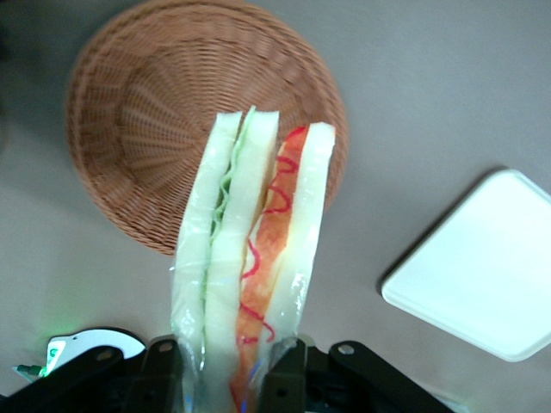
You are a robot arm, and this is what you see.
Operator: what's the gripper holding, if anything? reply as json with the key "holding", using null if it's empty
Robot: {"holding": "wrapped sandwich"}
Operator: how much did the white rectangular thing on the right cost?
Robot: can't tell from the photo
Operator: What's the distance from my viewpoint to the surface at (152, 66)?
Robot: approx. 0.347 m
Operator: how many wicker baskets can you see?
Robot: there's one wicker basket.
Operator: Which is closest to the camera between the spot at (482, 275) and the reddish-brown wicker basket at (147, 129)?
Robot: the reddish-brown wicker basket
